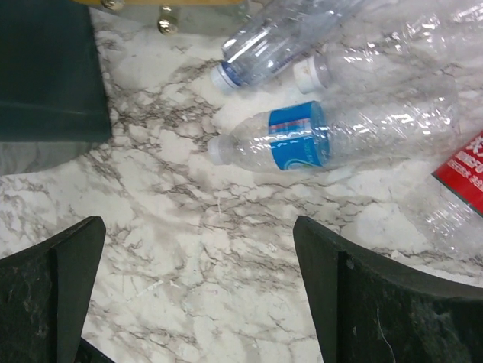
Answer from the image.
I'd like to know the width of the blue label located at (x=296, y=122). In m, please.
0.045 m
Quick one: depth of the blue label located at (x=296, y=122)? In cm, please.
28.6 cm
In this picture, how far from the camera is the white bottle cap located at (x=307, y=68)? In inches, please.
11.6 in
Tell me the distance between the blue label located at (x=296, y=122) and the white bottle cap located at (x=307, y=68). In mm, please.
52 mm
